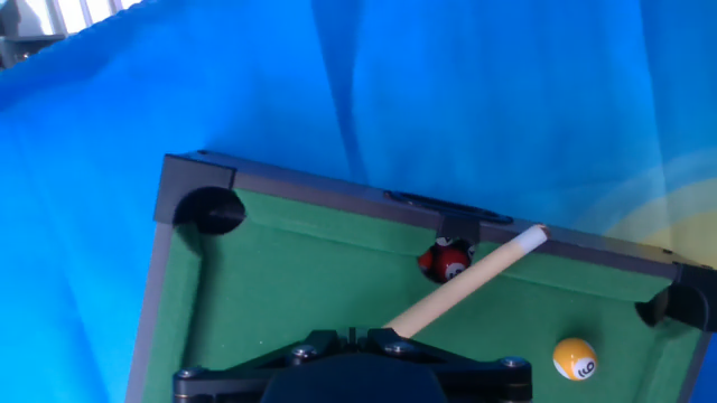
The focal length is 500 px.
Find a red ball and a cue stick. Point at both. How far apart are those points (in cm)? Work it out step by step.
Red ball: at (452, 259), depth ≈ 34.4 cm
Cue stick: at (439, 301), depth ≈ 29.3 cm
Offset across the image ≈ 2.5 cm
Depth offset = 34.4 - 29.3 = 5.1 cm
Total distance = sqrt(offset across the image^2 + depth offset^2) = sqrt(2.5^2 + 5.1^2) = 5.7 cm
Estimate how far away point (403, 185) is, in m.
0.36
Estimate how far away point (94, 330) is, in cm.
36.8
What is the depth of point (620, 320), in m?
0.33
